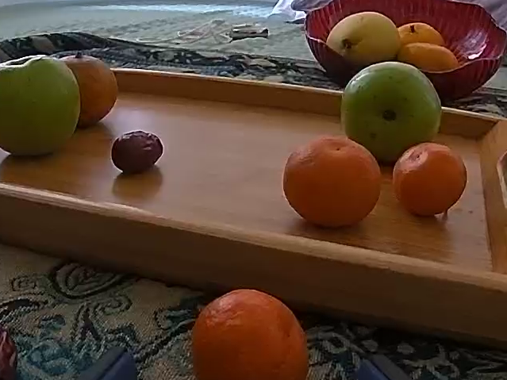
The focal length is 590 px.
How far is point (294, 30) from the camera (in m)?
1.031
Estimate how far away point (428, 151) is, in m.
0.257
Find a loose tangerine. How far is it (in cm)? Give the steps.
Position in the image: (251, 355)
Endpoints: (193, 361), (307, 349)
Span in pixels = sqrt((307 - 193)^2 + (361 - 349)^2) = 115 px
Real span ≈ 3.0 cm
Distance = focal length * real span / span in pixels = 590 * 3.0 / 115 = 15.4 cm
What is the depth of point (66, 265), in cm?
22.5
